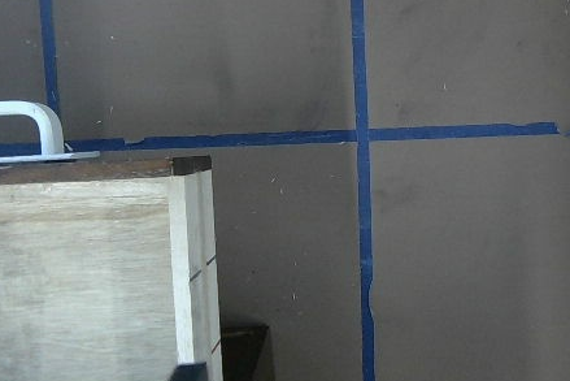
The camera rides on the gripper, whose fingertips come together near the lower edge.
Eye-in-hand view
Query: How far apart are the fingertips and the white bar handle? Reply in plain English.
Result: approx 0.252 m
